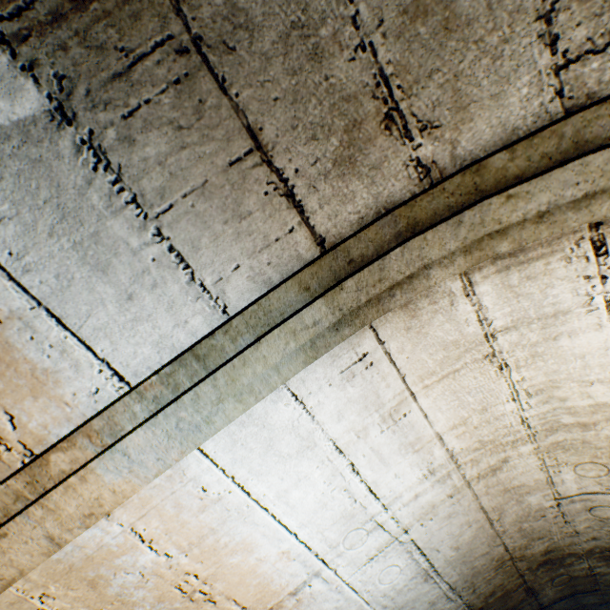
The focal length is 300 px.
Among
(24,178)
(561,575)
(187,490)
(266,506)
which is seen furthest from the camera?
(561,575)

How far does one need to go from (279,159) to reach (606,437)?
153cm

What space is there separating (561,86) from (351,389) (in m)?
0.94

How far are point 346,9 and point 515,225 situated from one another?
0.65m

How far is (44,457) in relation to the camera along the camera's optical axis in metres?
0.81

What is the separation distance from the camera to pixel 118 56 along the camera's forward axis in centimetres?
66

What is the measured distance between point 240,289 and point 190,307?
0.15m

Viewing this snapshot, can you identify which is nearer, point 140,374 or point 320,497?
point 140,374

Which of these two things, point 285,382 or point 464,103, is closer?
point 464,103

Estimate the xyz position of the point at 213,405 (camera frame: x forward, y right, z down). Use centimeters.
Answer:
(87, -26, 29)

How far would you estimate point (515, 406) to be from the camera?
115 cm

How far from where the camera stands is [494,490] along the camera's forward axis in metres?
1.35

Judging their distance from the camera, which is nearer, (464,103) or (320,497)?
(464,103)

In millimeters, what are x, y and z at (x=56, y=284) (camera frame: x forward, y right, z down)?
(744, -605, -50)

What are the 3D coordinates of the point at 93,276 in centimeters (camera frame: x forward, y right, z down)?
(76, -53, -7)

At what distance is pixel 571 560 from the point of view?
5.29ft

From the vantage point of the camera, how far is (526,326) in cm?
99

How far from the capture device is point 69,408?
0.83 metres

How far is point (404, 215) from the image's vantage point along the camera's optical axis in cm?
83

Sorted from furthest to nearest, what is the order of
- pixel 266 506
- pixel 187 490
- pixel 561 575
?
1. pixel 561 575
2. pixel 266 506
3. pixel 187 490

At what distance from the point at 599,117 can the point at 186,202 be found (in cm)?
94

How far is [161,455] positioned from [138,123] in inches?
34.6

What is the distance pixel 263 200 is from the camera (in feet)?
2.65
